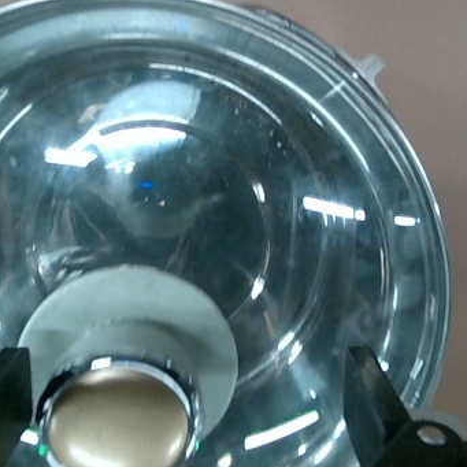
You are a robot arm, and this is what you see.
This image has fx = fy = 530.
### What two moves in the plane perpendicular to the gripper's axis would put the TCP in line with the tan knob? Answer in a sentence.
To line the gripper up with the tan knob, it should move 2 centimetres to the left and 1 centimetre down.

